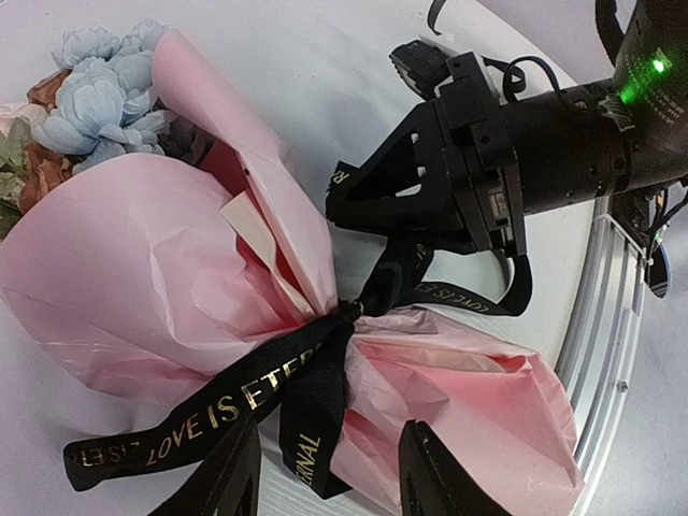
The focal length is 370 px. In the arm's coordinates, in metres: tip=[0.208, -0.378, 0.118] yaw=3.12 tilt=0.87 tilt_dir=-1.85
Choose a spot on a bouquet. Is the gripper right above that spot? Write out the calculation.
Bouquet: at (170, 271)
Where the gripper would land: (305, 425)
Gap right in the picture ≈ -0.052 m
Gap up in the picture ≈ 0.049 m
Picture right, in the arm's axes = (cos(yaw), sin(yaw)) = (cos(3.12), sin(3.12)) = (-1.000, 0.022)
Picture up, in the arm's axes = (-sin(yaw), cos(yaw)) = (-0.022, -1.000)
Move = gap right × picture right + gap up × picture up = -0.052 × (-1.000, 0.022) + 0.049 × (-0.022, -1.000) = (0.051, -0.050) m
Goal = tip + move = (0.208, -0.378) + (0.051, -0.050) = (0.259, -0.428) m
Distance to move = √(0.051² + (-0.050)²) = 0.071 m
Lined up (within 0.02 m)? 0.071 ≥ 0.02, so no
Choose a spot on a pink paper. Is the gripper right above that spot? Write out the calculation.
Pink paper: at (137, 287)
Where the gripper would land: (305, 425)
Gap right in the picture ≈ -0.062 m
Gap up in the picture ≈ 0.042 m
Picture right, in the arm's axes = (cos(yaw), sin(yaw)) = (cos(3.12), sin(3.12)) = (-1.000, 0.022)
Picture up, in the arm's axes = (-sin(yaw), cos(yaw)) = (-0.022, -1.000)
Move = gap right × picture right + gap up × picture up = -0.062 × (-1.000, 0.022) + 0.042 × (-0.022, -1.000) = (0.061, -0.043) m
Goal = tip + move = (0.208, -0.378) + (0.061, -0.043) = (0.269, -0.421) m
Distance to move = √(0.061² + (-0.043)²) = 0.075 m
Lined up (within 0.02 m)? 0.075 ≥ 0.02, so no
